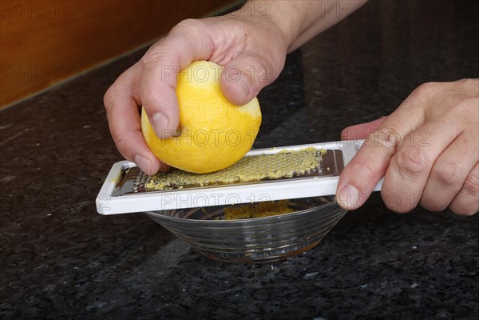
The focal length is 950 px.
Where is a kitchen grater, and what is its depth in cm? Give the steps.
Position in the image: (232, 189)
Opposite edges: (96, 201), (381, 182)
Size in pixels = √((381 − 96)² + (201 − 182)²) = 286 px
Actual size ≈ 17.6 cm
Distance from the camera = focal length × actual size / size in pixels = 950 × 17.6 / 286 = 58.5 cm
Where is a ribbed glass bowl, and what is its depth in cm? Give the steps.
Position in the image: (254, 230)
Opposite edges: (147, 214), (335, 224)
Size in pixels = √((335 − 147)² + (224 − 214)²) = 188 px
Actual size ≈ 11.8 cm
Distance from the camera = focal length × actual size / size in pixels = 950 × 11.8 / 188 = 59.6 cm
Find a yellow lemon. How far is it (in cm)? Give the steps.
Position in the image: (205, 123)
Opposite edges: (184, 170), (221, 67)
Size in pixels = √((221 − 184)² + (170 − 67)²) = 109 px
Actual size ≈ 6.9 cm
Distance from the camera = focal length × actual size / size in pixels = 950 × 6.9 / 109 = 60.1 cm
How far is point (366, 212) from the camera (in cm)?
66.3
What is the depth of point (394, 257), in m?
0.606
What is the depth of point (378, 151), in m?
0.603
